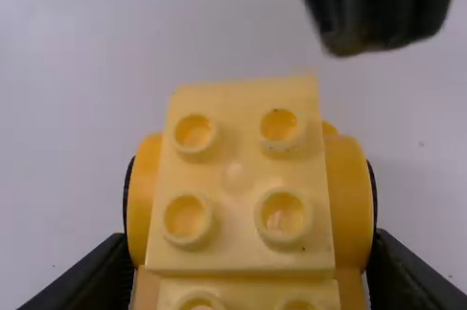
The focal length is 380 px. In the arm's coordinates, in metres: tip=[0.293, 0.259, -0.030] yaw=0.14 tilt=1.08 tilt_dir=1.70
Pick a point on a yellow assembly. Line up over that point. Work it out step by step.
Yellow assembly: pixel (236, 179)
Going straight down, the gripper lands at: (247, 253)
Gap right in the picture ~ -0.002 m
Gap up in the picture ~ 0.005 m
Picture right, in the arm's axes = (cos(yaw), sin(yaw)) = (cos(0.14), sin(0.14)) = (0.990, 0.140)
Picture up, in the arm's axes = (-sin(yaw), cos(yaw)) = (-0.140, 0.990)
Move = gap right * picture right + gap up * picture up = -0.002 * (0.990, 0.140) + 0.005 * (-0.140, 0.990) = (-0.003, 0.005) m
Target = tip + move = (0.293, 0.259) + (-0.003, 0.005) = (0.290, 0.264) m
Distance to move = sqrt((-0.003)**2 + 0.005**2) = 0.006 m
Lined up to begin with (within 0.02 m)? 0.006 < 0.02, so yes
